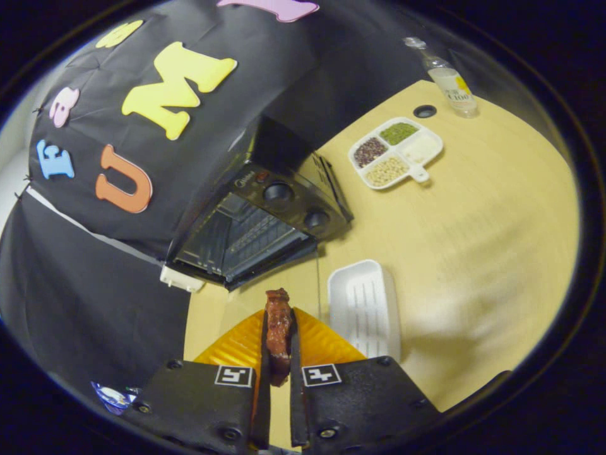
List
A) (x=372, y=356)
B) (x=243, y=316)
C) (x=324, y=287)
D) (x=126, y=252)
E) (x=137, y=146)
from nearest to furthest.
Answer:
(x=372, y=356), (x=324, y=287), (x=243, y=316), (x=137, y=146), (x=126, y=252)

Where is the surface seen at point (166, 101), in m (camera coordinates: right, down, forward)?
(-0.408, -0.463, 0.397)

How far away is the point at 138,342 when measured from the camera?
498 mm

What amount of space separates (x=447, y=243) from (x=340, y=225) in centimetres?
15.7

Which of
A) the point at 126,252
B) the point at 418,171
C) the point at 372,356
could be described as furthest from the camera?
the point at 126,252

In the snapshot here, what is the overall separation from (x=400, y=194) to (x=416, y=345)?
0.798 ft

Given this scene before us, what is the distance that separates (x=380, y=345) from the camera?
0.182 m

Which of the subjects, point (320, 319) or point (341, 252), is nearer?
point (320, 319)

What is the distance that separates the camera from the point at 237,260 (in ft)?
1.471

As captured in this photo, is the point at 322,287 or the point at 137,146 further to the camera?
the point at 137,146

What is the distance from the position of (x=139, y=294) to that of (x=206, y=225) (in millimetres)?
607

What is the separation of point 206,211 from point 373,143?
1.115ft

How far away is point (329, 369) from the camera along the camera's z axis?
64mm

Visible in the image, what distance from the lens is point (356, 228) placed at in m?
0.324

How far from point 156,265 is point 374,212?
3.232 feet

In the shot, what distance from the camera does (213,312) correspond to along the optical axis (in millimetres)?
507

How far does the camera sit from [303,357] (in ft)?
0.257

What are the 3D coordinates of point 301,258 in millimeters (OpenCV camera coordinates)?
(-2, 66, 379)

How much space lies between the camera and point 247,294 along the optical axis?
436mm

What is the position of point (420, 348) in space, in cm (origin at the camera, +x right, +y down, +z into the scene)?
(13.7, 15.0, 15.5)

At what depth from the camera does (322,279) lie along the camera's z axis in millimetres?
318

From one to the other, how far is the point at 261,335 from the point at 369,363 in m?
0.063

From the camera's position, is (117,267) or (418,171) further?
(117,267)
